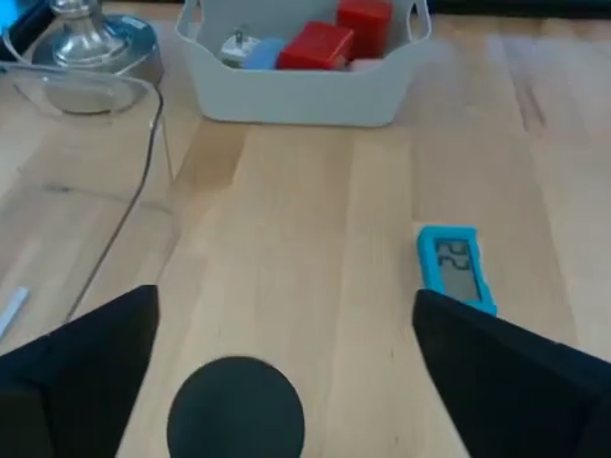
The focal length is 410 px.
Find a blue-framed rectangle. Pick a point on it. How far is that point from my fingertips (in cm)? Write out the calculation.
Where the fingertips would meet: at (283, 305), depth ≈ 11.0 cm
Blue-framed rectangle: at (447, 242), depth ≈ 27.5 cm
Ahead = object depth - fingertip depth = 27.5 - 11.0 = 16.5 cm
Right of the fingertips ≈ 12.5 cm
Down from the fingertips ≈ -1.3 cm
Straight-line distance = √(ahead² + right² + down²) = √(16.5² + 12.5² + (-1.3)²) = 20.7 cm
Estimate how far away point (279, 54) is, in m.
0.35
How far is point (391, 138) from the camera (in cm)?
35.4
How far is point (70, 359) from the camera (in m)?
0.07
